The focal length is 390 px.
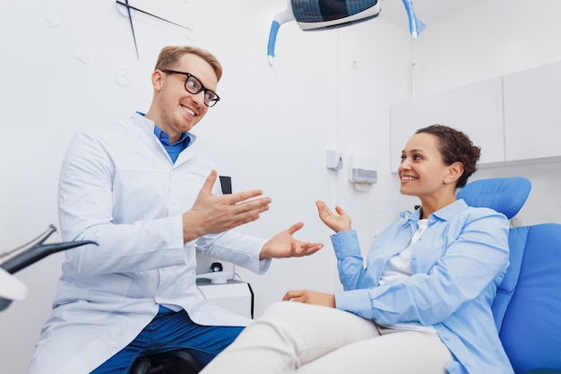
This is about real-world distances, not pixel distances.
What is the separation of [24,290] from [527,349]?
123cm

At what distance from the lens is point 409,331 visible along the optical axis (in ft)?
3.56

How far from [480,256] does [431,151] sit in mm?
479

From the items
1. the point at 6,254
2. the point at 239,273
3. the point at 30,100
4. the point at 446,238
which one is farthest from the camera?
the point at 239,273

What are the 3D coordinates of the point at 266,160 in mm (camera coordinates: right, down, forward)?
(-87, -168, 2455)

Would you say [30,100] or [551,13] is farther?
[551,13]

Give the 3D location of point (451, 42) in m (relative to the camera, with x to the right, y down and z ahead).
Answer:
(1.42, -1.20, 3.26)

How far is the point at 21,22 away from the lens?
1712 millimetres

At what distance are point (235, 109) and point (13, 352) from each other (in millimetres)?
1586

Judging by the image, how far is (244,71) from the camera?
7.89 feet

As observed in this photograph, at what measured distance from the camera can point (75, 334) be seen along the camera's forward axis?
40.8 inches

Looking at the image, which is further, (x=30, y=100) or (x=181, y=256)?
(x=30, y=100)

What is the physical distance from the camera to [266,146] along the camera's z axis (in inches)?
97.0

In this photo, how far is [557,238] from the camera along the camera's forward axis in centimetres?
120

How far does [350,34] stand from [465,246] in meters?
2.30

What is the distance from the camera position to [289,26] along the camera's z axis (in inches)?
105

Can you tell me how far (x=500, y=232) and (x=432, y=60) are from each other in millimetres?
2601

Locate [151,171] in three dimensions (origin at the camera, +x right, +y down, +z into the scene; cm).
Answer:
(-42, -5, 127)

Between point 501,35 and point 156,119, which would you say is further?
point 501,35

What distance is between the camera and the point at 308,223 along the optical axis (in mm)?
2635

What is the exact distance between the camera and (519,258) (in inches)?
49.3

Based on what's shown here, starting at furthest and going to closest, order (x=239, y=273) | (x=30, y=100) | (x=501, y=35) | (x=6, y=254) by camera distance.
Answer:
(x=501, y=35)
(x=239, y=273)
(x=30, y=100)
(x=6, y=254)

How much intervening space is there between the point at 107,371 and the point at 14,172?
1.08m
